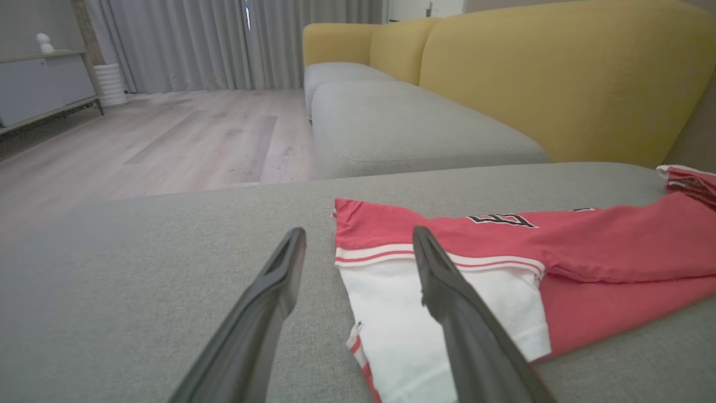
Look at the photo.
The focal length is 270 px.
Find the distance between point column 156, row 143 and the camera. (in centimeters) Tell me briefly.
Seen from the camera, point column 156, row 143 lies at a depth of 161.8 centimeters.
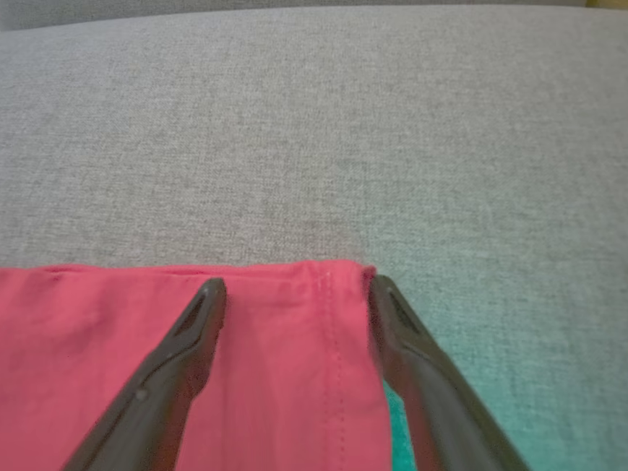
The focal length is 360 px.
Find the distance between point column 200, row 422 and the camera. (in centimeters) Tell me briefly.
Seen from the camera, point column 200, row 422 lies at a depth of 9.3 centimeters.
